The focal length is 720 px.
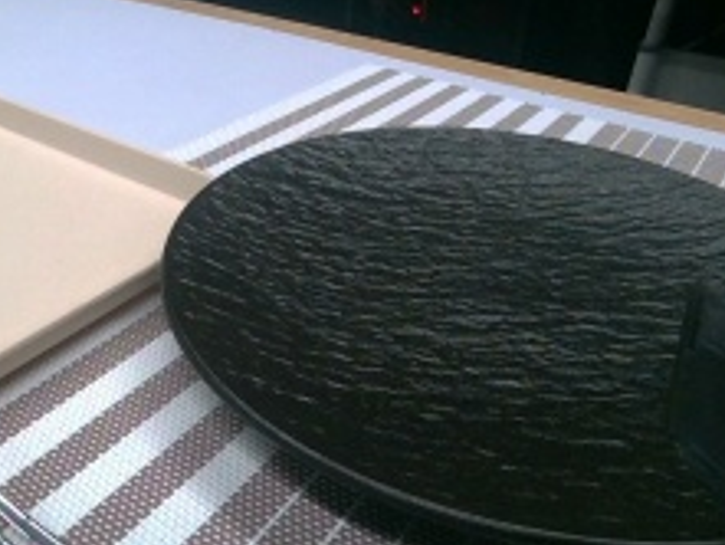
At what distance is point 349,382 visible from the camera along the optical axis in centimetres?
18.7

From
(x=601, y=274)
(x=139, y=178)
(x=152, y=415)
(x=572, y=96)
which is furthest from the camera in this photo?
(x=572, y=96)

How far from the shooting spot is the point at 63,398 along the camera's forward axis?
188mm

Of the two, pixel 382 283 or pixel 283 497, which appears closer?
pixel 283 497

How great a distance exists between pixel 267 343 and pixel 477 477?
6.5 centimetres

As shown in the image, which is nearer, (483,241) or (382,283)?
(382,283)

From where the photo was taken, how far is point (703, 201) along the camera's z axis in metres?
0.280

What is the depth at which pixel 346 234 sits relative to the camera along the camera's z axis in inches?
9.97

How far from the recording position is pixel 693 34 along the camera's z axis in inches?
62.94

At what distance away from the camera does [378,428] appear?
17.1 centimetres

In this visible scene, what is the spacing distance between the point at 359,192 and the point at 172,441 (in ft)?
0.431

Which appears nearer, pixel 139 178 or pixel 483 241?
pixel 483 241

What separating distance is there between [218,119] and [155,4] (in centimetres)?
25.8

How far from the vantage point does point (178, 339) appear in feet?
0.590

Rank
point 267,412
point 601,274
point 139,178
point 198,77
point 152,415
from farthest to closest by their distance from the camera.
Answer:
point 198,77 > point 139,178 > point 601,274 > point 152,415 > point 267,412

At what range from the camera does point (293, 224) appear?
0.817 ft

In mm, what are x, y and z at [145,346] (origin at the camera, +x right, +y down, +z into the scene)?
(-66, 22, 210)

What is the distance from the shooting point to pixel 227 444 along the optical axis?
7.15 inches

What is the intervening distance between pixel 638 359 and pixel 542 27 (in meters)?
1.665

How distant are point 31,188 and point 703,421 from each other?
267 millimetres

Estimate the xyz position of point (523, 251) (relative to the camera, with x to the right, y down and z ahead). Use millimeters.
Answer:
(55, -8, 261)

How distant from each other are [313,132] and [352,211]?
0.348 feet

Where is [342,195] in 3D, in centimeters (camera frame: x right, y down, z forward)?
(-0.8, -2.9, 27.3)
